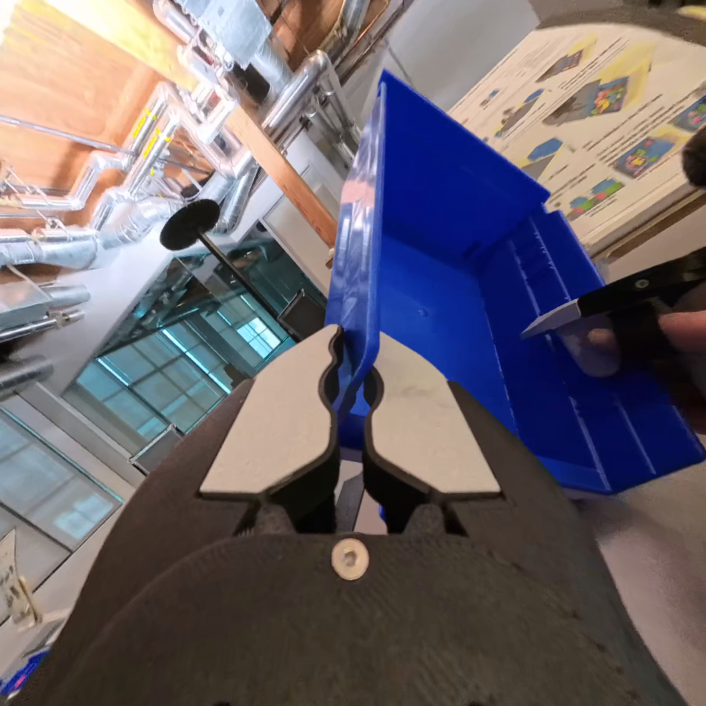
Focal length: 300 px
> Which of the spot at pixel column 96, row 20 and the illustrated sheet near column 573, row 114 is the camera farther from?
spot at pixel column 96, row 20
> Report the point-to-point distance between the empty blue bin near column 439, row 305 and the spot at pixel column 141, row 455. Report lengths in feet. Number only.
5.7
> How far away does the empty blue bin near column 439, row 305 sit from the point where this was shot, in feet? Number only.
1.0
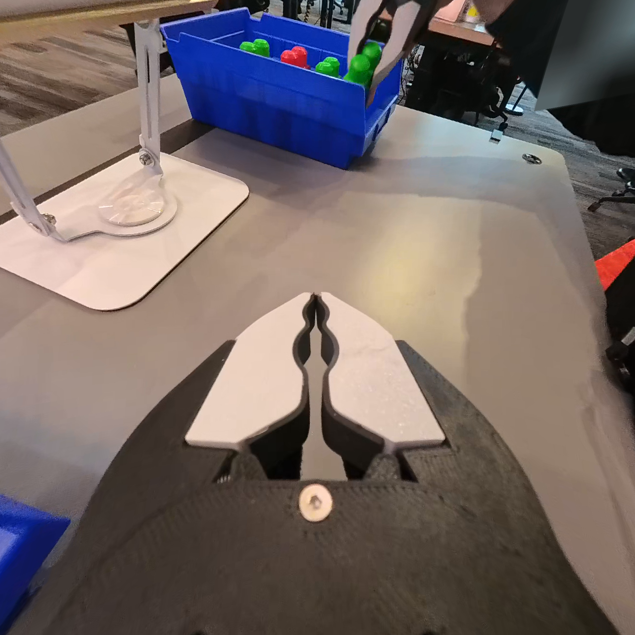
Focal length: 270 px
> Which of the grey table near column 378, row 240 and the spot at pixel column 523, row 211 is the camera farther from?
spot at pixel column 523, row 211
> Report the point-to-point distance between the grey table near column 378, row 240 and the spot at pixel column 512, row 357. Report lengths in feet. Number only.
0.6
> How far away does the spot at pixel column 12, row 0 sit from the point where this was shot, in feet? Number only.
0.4
